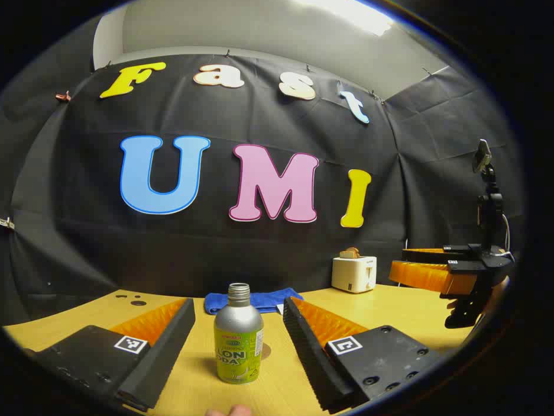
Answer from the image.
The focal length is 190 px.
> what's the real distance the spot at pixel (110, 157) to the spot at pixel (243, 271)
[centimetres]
About 69 cm
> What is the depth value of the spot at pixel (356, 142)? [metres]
About 0.90 m
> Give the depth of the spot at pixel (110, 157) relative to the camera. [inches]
About 18 in
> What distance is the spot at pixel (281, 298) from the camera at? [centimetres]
About 59 cm
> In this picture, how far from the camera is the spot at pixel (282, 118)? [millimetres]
About 747 mm
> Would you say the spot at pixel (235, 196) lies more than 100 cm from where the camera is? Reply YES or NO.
NO
